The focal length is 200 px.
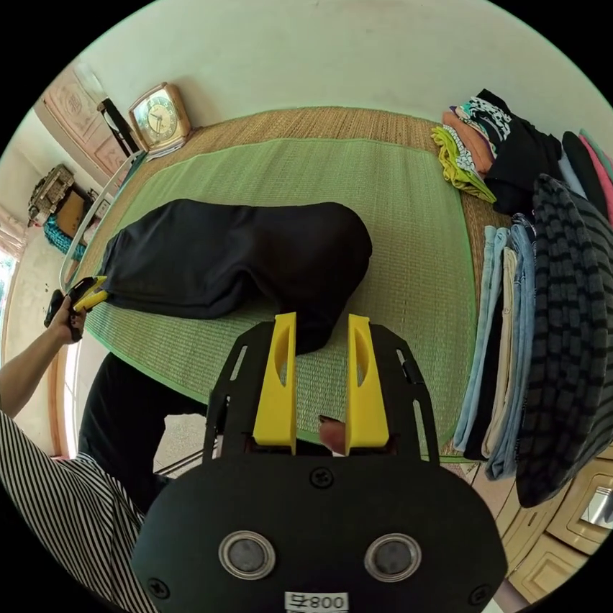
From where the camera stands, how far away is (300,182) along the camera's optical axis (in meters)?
0.40

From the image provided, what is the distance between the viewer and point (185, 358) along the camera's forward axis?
312 mm

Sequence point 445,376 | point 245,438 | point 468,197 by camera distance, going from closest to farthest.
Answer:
point 245,438
point 445,376
point 468,197

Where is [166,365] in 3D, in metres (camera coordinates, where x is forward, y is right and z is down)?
(0.316, -0.262, 0.102)

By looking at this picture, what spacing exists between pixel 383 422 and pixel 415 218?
1.237 feet

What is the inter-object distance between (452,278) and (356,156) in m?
0.36

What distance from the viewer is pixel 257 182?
1.383ft

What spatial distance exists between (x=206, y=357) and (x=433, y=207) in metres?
0.50

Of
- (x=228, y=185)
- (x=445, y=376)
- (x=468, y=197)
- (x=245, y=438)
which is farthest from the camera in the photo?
(x=228, y=185)

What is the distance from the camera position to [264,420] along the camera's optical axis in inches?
2.48

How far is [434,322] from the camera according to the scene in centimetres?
26.1

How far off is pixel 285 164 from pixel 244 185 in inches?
4.36

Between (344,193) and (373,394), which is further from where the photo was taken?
(344,193)

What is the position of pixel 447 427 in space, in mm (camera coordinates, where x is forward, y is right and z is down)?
(208, 199, 168)

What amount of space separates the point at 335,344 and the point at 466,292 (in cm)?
23.3

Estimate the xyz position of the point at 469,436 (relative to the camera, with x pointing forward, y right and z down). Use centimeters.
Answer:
(17.5, 21.5, 16.9)

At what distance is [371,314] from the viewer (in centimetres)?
28.2

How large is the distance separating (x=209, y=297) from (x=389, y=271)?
0.29 meters

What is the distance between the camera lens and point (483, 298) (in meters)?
0.25

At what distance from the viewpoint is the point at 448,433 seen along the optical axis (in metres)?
0.20

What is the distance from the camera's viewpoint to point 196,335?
0.32 metres

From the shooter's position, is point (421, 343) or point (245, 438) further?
point (421, 343)
